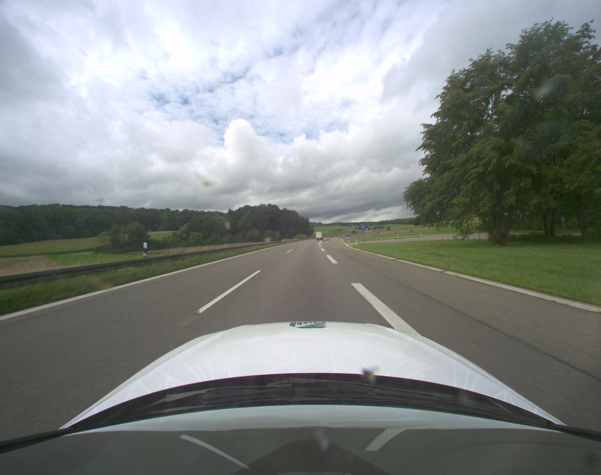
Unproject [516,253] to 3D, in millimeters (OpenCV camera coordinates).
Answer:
(11481, 924, 12199)

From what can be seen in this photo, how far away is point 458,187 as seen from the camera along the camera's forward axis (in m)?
19.7

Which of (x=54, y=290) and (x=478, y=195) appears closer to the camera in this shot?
(x=54, y=290)

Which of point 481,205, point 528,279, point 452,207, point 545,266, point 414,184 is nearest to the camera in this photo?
point 528,279

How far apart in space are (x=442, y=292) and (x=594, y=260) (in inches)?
260

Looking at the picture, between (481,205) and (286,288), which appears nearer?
(286,288)

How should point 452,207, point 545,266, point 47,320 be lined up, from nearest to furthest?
point 47,320 < point 545,266 < point 452,207

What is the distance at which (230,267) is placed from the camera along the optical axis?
1158 centimetres

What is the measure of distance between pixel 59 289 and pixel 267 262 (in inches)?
352

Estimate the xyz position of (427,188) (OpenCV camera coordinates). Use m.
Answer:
(12.22, -4.69, 22.43)

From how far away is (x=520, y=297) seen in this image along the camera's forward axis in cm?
524

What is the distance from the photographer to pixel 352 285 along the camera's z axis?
22.6 feet

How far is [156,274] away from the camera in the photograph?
943 cm

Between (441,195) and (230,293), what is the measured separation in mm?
21154

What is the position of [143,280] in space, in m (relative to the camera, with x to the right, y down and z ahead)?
(-5.96, 1.61, 8.31)

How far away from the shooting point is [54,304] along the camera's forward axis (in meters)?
5.31

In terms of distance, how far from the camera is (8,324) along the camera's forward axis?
4064mm

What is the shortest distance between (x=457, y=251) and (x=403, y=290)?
1144 centimetres

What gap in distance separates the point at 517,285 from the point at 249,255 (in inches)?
689

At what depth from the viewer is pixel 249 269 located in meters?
10.7

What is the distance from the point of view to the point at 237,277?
341 inches

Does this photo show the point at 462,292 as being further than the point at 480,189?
No

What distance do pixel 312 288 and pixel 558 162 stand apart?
2061cm
